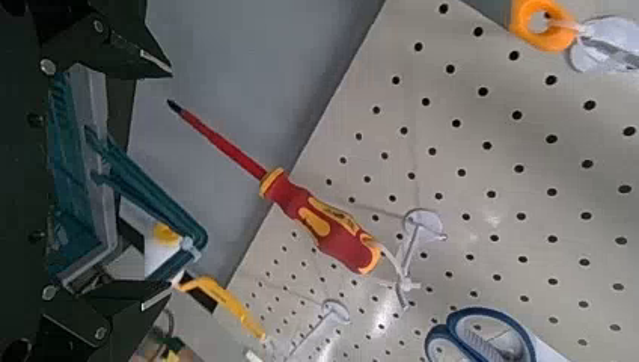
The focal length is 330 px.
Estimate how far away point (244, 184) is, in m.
0.421
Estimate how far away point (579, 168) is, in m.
0.228
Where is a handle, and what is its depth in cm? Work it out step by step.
Pixel: (342, 240)
Opposite edges: (260, 182), (377, 260)
Apparent span = √((377 − 260)² + (260 − 182)²) = 141 px
Physical span ≈ 9.8 cm
Depth = focal length × physical span / apparent span = 330 × 9.8 / 141 = 22.9 cm
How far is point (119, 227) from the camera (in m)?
0.590
